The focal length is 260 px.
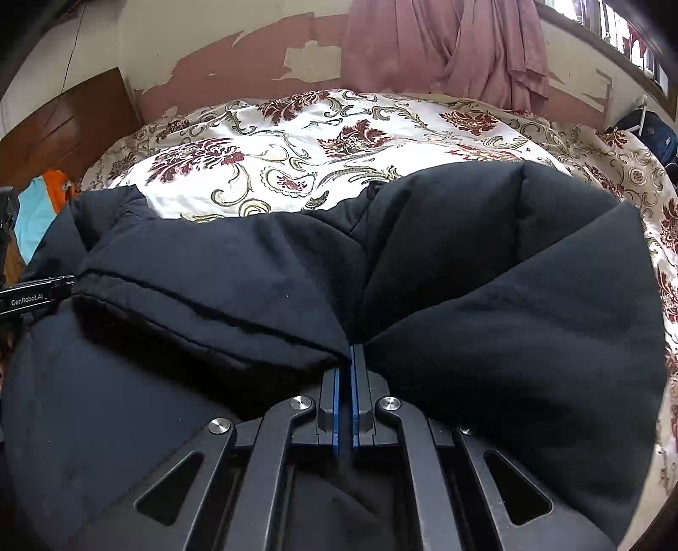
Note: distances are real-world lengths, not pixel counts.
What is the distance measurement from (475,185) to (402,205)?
0.035 m

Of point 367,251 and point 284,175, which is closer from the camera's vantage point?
point 367,251

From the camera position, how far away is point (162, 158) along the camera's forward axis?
317mm

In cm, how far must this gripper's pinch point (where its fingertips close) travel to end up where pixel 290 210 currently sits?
18.5

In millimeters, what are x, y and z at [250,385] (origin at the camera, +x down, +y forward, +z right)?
(39, 95, -36)

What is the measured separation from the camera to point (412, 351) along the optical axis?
0.087 m

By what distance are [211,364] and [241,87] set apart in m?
1.100

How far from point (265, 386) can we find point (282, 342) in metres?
0.019

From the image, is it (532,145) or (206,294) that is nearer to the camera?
(206,294)

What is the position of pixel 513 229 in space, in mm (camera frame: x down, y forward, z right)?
(-22, 82, 66)

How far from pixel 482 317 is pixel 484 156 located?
0.199m

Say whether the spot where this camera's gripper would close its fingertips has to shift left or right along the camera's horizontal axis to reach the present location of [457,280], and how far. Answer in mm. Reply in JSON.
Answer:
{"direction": "right", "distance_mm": 44}

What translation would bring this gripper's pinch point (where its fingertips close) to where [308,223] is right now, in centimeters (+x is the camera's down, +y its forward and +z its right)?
(-6.9, 0.1, -1.7)

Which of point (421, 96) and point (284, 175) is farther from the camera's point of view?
point (421, 96)

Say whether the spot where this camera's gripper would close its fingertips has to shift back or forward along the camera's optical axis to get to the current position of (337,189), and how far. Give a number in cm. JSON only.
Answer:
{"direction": "forward", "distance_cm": 9.6}

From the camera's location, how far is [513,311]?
0.066 metres

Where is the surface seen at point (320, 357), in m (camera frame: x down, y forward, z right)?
(0.027, 0.098, -0.008)

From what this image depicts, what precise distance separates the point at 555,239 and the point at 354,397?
0.285ft

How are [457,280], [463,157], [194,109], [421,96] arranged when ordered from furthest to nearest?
1. [194,109]
2. [421,96]
3. [463,157]
4. [457,280]

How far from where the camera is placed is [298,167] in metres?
0.342

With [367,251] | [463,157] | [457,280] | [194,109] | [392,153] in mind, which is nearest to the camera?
[457,280]

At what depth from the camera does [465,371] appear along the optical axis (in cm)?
6.8

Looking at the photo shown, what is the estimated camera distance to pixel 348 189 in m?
0.216

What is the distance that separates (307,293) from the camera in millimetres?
110

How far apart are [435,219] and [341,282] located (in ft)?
0.164

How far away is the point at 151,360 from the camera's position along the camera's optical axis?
0.319ft

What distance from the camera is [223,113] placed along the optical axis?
0.581 meters
